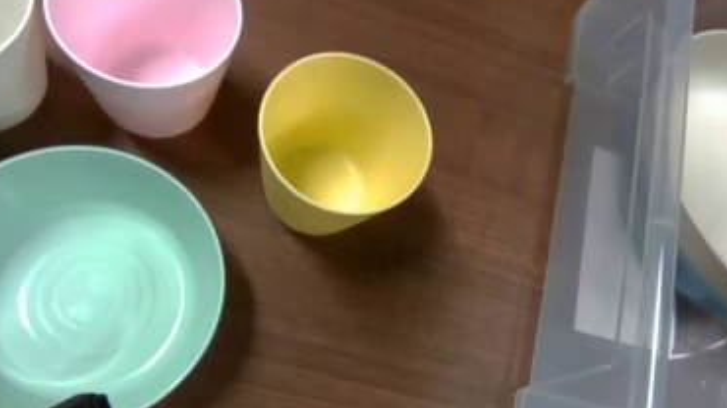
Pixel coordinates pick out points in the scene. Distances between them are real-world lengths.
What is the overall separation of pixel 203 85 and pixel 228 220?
85 mm

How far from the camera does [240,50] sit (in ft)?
1.216

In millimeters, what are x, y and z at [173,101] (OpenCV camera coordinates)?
(-81, -45, 284)

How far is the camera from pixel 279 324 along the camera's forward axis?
1.090ft

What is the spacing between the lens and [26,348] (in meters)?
0.302

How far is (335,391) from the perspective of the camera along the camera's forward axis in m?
0.329

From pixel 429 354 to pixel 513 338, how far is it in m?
0.052

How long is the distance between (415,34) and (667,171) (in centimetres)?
19.8

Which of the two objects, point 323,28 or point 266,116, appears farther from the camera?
point 323,28

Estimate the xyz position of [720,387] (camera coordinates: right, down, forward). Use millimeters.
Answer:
(226, 117, 383)

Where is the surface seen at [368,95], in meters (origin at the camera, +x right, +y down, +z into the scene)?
(0.003, -0.053, 0.310)

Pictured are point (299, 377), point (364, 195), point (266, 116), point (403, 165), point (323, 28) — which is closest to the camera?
point (266, 116)

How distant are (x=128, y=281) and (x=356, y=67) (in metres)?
0.151

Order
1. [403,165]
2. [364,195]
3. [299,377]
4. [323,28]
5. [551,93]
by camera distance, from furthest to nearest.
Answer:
[551,93] > [323,28] > [364,195] > [299,377] > [403,165]

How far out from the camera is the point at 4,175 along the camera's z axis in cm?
28.1

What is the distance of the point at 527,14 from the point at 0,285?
1.138ft

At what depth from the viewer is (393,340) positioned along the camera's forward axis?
0.344m

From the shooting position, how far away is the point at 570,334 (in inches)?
12.49

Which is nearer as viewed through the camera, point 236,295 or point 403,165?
point 403,165

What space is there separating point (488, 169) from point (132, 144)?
0.659 ft

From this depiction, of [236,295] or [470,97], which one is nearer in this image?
[236,295]

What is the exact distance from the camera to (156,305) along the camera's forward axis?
0.320 m

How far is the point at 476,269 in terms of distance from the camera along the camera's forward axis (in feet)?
1.204
